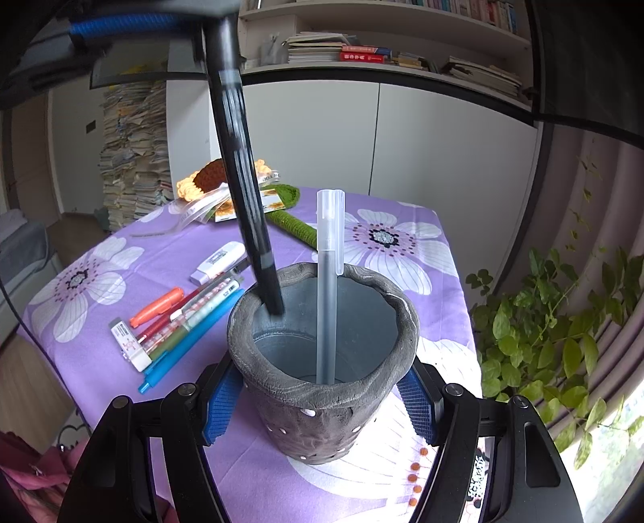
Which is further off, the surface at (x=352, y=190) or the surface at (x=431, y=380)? The surface at (x=352, y=190)
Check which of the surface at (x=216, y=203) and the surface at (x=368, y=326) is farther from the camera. The surface at (x=216, y=203)
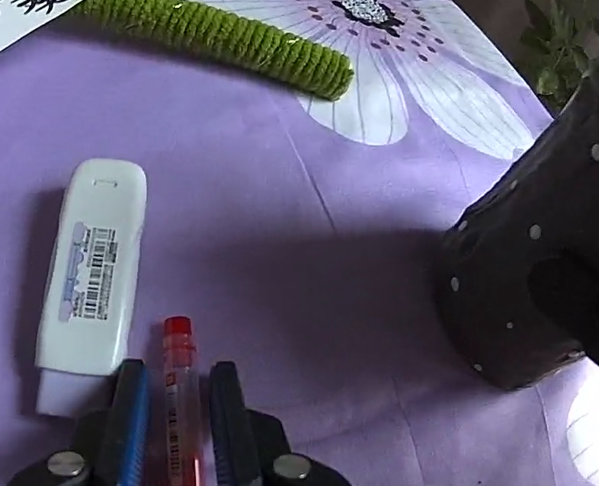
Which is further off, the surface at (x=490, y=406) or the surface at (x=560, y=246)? The surface at (x=490, y=406)
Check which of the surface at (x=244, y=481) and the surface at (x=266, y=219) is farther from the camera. The surface at (x=266, y=219)
